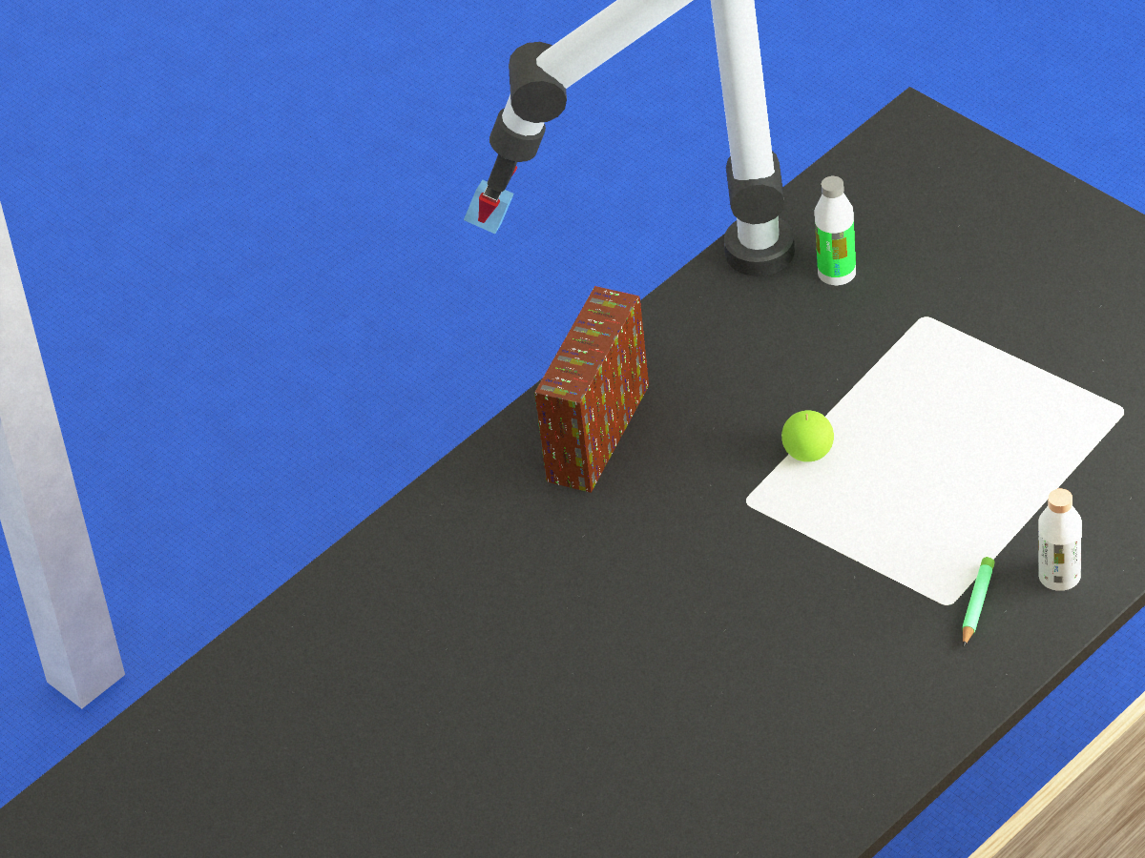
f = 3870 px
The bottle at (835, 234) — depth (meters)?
Looks like 5.22 metres.
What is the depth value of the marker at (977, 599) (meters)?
Roughly 4.86 metres.
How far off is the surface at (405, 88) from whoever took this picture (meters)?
The surface at (405, 88) sits about 7.05 metres away.
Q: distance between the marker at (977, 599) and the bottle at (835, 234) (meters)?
0.62 metres
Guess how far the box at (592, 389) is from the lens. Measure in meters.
The camera is 4.97 metres from the box at (592, 389).
